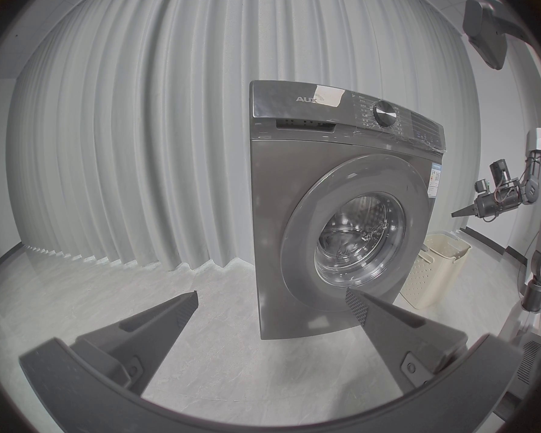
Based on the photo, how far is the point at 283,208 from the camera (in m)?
0.343

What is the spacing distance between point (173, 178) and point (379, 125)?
89.5 centimetres

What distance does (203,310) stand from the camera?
0.682 m

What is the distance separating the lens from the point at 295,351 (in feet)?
1.665

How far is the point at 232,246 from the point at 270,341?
2.025 feet

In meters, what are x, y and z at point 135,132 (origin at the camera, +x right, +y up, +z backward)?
(-0.714, 0.446, -0.610)

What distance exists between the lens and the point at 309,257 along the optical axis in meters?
0.389

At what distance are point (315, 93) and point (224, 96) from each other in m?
0.644

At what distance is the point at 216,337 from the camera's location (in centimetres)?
55.6

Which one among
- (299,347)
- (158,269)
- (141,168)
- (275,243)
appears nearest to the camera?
(275,243)

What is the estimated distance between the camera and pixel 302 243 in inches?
13.95

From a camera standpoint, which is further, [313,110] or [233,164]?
[233,164]

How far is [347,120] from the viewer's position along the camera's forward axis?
27.1 cm

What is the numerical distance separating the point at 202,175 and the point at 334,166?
68.6 cm

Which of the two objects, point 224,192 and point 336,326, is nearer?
point 336,326

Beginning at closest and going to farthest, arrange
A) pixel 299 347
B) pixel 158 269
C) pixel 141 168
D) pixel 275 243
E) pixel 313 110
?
pixel 313 110, pixel 275 243, pixel 299 347, pixel 141 168, pixel 158 269

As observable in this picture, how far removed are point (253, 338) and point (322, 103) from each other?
0.818 metres

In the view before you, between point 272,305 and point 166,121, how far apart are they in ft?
3.107

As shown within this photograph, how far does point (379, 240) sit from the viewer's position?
486 millimetres

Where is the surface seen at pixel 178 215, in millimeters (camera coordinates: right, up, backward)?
(-521, 7, -814)

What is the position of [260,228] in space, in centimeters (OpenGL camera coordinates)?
(-2.3, -2.7, -35.7)

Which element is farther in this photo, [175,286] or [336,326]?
[175,286]

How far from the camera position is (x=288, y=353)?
499mm
